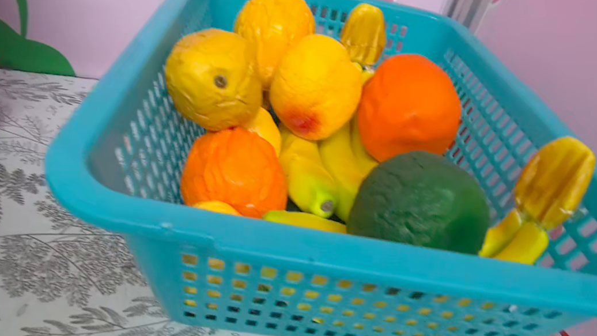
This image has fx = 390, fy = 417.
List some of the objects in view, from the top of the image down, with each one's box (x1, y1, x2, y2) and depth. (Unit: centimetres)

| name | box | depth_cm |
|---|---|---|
| yellow banana | [341, 3, 387, 66] | 31.5 |
| yellow lemon | [165, 29, 262, 131] | 19.8 |
| yellow lemon | [270, 35, 362, 141] | 26.7 |
| orange fruit | [357, 55, 462, 162] | 26.6 |
| yellow lemon | [244, 107, 281, 155] | 26.7 |
| yellow banana | [319, 119, 366, 221] | 29.7 |
| yellow banana | [279, 124, 339, 218] | 23.9 |
| orange fruit | [181, 127, 288, 218] | 21.8 |
| dark green avocado | [347, 152, 490, 255] | 17.1 |
| yellow banana | [478, 209, 523, 258] | 23.2 |
| yellow banana | [263, 210, 346, 233] | 22.0 |
| yellow banana | [494, 222, 549, 265] | 21.1 |

